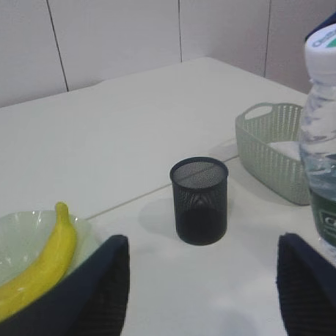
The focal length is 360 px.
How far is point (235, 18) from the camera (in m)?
1.276
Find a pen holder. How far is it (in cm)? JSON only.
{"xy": [199, 199], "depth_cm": 48.5}
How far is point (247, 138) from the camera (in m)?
0.629
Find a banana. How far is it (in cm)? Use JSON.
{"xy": [31, 275], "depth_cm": 44.7}
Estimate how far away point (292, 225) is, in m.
0.558
